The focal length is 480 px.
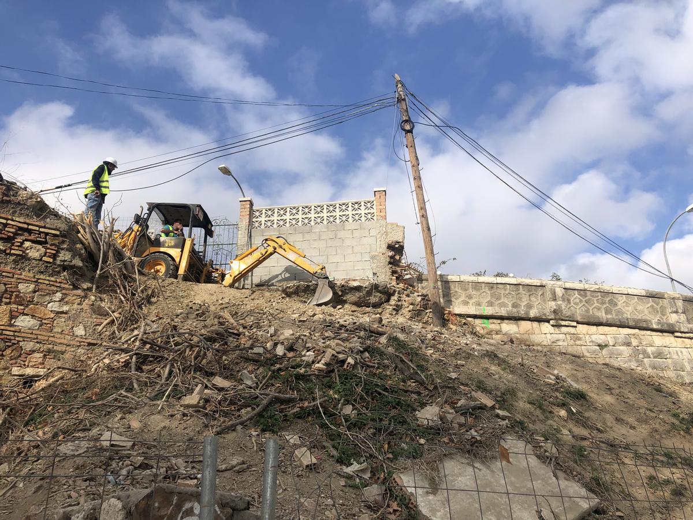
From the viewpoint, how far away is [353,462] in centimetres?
514

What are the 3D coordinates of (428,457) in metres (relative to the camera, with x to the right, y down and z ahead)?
(0.89, 2.13, 5.22)

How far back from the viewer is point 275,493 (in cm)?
248

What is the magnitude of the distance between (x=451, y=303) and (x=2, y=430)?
876cm

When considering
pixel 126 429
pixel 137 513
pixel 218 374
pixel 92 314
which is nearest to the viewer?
pixel 137 513

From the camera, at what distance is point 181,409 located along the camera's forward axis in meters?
5.88

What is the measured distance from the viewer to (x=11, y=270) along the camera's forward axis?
7.32 metres

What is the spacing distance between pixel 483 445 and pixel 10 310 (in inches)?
269

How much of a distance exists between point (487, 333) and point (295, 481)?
7.55 m

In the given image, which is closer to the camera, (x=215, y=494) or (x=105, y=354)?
(x=215, y=494)

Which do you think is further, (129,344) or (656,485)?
(129,344)

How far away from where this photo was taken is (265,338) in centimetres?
764

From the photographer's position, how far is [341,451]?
531cm

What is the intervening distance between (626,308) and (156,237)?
456 inches

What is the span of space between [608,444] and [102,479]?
6093 millimetres

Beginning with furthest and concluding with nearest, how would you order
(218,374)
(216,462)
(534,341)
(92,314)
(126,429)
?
1. (534,341)
2. (92,314)
3. (218,374)
4. (126,429)
5. (216,462)

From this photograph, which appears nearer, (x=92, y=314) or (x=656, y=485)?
(x=656, y=485)

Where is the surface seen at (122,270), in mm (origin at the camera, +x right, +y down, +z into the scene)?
(-4155, 198, 9000)

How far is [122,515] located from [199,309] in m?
6.09

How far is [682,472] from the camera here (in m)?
6.30

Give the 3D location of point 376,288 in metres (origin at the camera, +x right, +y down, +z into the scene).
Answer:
(0.71, 0.66, 11.27)

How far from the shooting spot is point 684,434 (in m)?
7.57

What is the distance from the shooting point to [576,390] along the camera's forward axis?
789 centimetres
